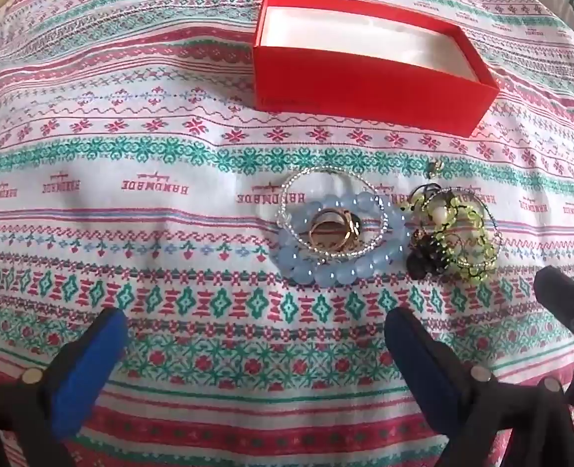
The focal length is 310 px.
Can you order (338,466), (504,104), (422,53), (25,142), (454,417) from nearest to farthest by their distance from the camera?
(454,417) < (338,466) < (25,142) < (422,53) < (504,104)

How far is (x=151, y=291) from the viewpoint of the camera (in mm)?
144

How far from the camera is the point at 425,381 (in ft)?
0.247

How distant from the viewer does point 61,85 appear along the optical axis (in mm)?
194

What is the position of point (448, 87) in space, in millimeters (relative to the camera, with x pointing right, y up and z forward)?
(111, 95, 168)

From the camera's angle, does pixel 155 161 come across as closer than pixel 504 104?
Yes

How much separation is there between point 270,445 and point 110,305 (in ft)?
0.353

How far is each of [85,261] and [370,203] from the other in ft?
0.567

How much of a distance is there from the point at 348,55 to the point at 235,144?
0.303ft

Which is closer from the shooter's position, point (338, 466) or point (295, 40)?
point (338, 466)

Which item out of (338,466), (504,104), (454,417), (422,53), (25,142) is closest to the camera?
(454,417)

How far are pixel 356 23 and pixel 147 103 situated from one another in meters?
0.178

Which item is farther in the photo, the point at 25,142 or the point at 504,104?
the point at 504,104

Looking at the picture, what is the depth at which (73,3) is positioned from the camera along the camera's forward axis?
0.888 feet

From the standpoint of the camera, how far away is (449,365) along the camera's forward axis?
70 mm

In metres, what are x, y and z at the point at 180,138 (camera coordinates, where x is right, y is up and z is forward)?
(-0.066, 0.060, 0.177)

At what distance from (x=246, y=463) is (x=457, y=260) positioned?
0.158 m

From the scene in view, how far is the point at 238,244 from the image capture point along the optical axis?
16.3 centimetres

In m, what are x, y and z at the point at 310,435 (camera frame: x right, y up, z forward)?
(0.013, -0.092, 0.118)

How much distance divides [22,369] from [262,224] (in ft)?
0.554

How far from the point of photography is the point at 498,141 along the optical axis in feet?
0.695

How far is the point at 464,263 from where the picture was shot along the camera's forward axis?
0.165 metres

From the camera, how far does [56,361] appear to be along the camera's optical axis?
0.061 m
